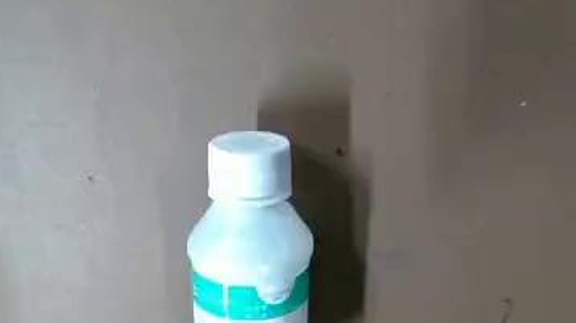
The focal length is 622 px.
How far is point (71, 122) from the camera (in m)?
0.248
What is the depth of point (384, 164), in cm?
23.9
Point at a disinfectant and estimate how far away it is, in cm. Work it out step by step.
Pixel: (249, 282)
Edges: (192, 271), (308, 271)
Apparent size = 308 - 192 = 116 px
Physical size ~ 4.1 cm
Distance = focal length * physical size / apparent size = 622 * 4.1 / 116 = 22.0 cm
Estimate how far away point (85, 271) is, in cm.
27.3
